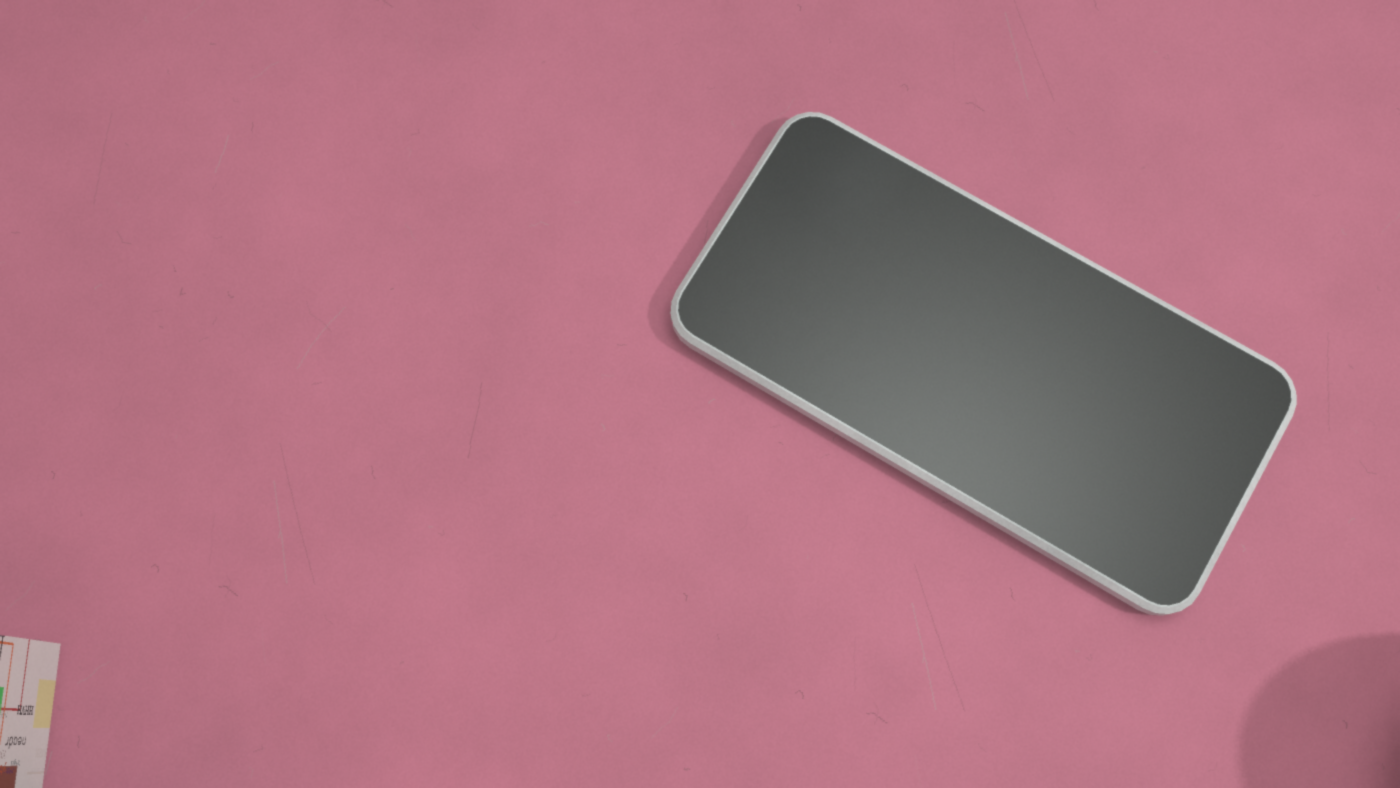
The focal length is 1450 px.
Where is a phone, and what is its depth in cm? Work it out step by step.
Location: (986, 362)
Endpoints: (726, 212), (1243, 507)
Span in pixels = √((1243 − 726)² + (507 − 212)²) = 595 px
Physical span ≈ 15.3 cm
Depth = focal length × physical span / span in pixels = 1450 × 15.3 / 595 = 37.3 cm
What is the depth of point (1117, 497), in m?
0.368
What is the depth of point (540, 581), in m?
0.372
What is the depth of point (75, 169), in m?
0.399
